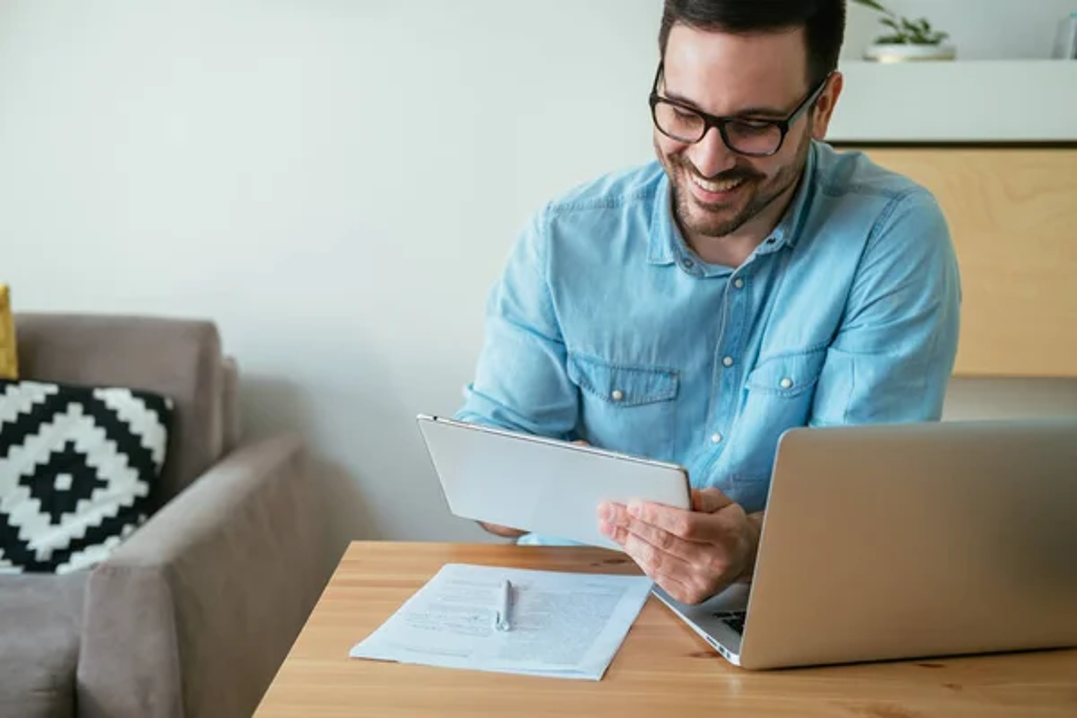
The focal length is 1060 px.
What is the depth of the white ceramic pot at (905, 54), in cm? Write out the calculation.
Edge pixels: (865, 53), (956, 53)
Real size across the view: about 16.4 cm
Size in the image = 956 - 865 = 91 px
Depth = focal length * real size / size in the image = 1060 * 16.4 / 91 = 191.0 cm
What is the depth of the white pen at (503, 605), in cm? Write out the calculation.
Edge pixels: (506, 579), (502, 631)
Real size across the view: about 4.9 cm
Size in the image = sqrt((506 - 502)^2 + (631 - 579)^2) = 52 px
Depth = focal length * real size / size in the image = 1060 * 4.9 / 52 = 99.9 cm
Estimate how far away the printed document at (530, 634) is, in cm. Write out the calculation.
Edge pixels: (350, 655), (650, 583)
Real size across the view: about 28.2 cm
Size in the image = sqrt((650 - 350)^2 + (655 - 583)^2) = 309 px
Depth = focal length * real size / size in the image = 1060 * 28.2 / 309 = 96.7 cm
